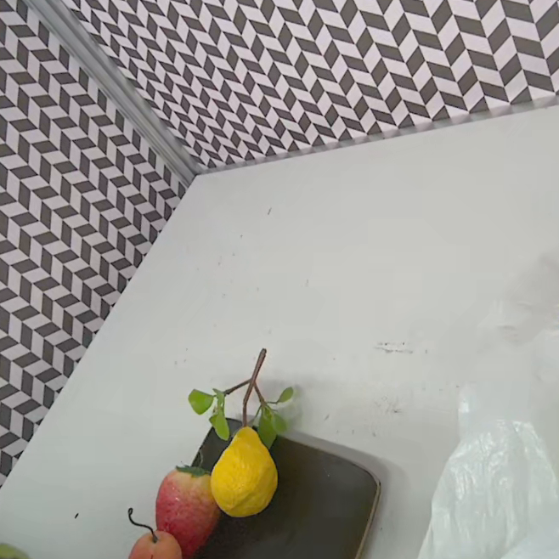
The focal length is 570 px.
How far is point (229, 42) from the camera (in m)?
0.71
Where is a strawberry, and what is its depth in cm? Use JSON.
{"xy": [186, 511], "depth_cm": 43.5}
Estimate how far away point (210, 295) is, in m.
0.67
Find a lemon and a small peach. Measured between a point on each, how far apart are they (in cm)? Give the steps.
Lemon: pixel (243, 471), depth ~ 42.2 cm
Small peach: pixel (154, 558), depth ~ 41.2 cm
Offset across the image ~ 8.5 cm
Depth offset = 42.2 - 41.2 = 1.0 cm
Distance = sqrt(offset across the image**2 + depth offset**2) = sqrt(8.5**2 + 1.0**2) = 8.6 cm
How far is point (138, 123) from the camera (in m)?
0.90
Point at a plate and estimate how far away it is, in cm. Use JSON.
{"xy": [307, 524], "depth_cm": 41.0}
